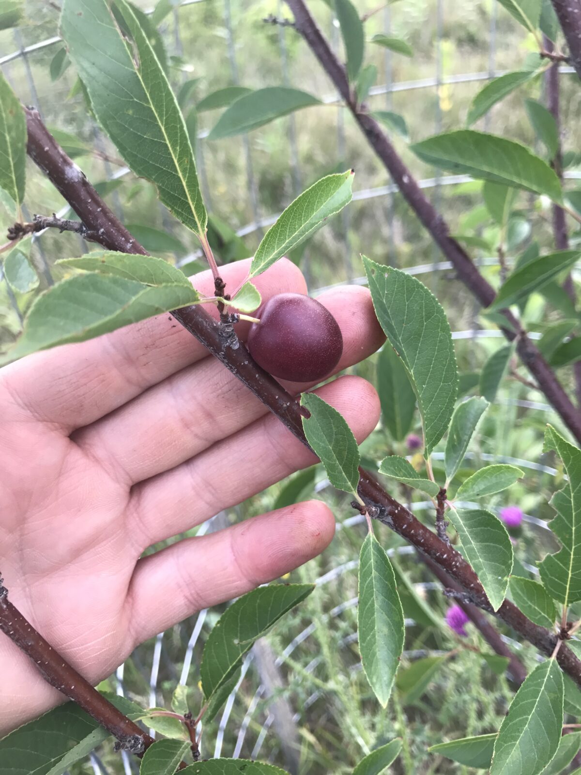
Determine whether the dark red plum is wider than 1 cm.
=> yes
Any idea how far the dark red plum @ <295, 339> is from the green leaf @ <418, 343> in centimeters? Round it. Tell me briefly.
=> I get 3 cm.
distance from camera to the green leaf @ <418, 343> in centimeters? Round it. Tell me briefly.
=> Somewhere near 20 cm.
